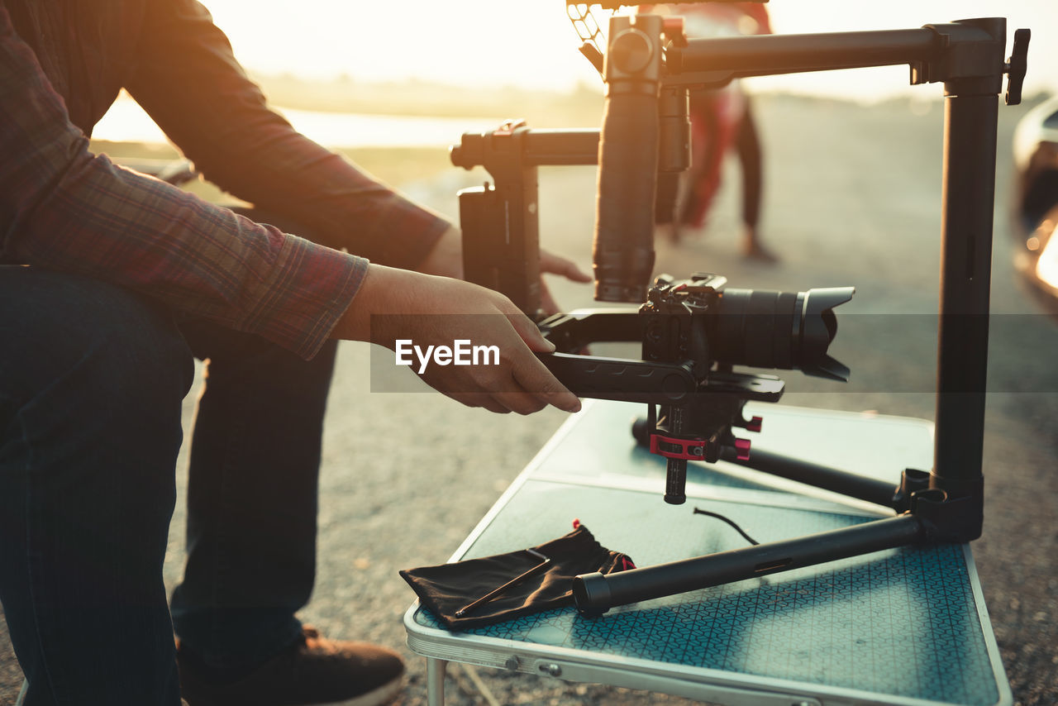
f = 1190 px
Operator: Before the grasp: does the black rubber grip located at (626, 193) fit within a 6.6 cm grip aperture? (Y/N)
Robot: Y
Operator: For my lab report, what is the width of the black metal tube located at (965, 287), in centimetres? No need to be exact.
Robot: Around 3 cm
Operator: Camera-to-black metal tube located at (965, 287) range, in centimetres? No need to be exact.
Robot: Around 89 cm
